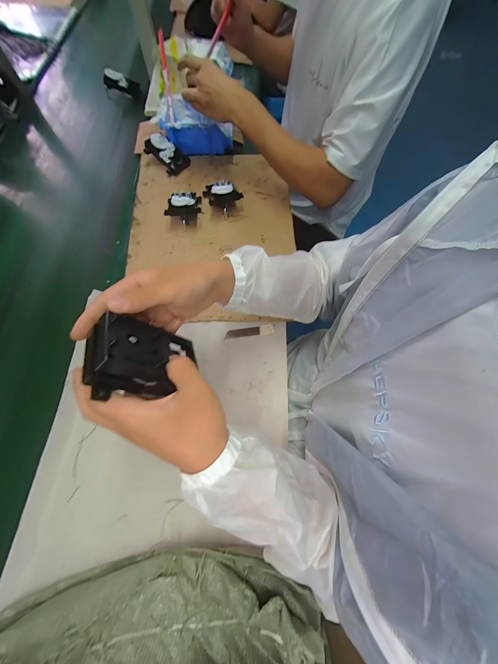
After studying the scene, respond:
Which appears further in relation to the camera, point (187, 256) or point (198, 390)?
point (187, 256)

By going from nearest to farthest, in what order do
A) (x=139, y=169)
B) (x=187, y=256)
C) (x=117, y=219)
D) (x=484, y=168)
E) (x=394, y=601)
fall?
1. (x=394, y=601)
2. (x=484, y=168)
3. (x=187, y=256)
4. (x=117, y=219)
5. (x=139, y=169)

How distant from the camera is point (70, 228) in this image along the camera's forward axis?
578 millimetres

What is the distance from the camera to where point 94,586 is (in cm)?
28.9

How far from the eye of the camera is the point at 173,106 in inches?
24.98

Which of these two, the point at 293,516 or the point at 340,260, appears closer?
the point at 293,516

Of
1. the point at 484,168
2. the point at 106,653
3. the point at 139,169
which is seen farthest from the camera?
the point at 139,169

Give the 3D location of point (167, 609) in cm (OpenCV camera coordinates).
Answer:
(-10.7, 36.6, 29.7)

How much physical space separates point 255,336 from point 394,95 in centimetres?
49.4

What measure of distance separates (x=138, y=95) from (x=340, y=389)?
1207 millimetres

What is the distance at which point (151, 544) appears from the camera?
0.324m

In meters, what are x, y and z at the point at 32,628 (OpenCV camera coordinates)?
(-0.254, 0.349, 0.265)

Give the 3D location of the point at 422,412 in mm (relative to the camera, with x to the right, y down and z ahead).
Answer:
(142, 66, 184)

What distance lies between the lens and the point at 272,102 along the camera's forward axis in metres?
1.328

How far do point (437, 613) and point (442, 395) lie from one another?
0.132 m

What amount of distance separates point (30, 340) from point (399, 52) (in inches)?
33.62

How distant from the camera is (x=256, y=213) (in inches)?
22.05

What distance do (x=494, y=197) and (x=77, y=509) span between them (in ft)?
2.004

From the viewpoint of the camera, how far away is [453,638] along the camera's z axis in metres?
0.128

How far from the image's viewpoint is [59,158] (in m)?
0.962

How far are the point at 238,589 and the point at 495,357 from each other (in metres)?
0.390

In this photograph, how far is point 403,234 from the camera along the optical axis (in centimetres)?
22.2
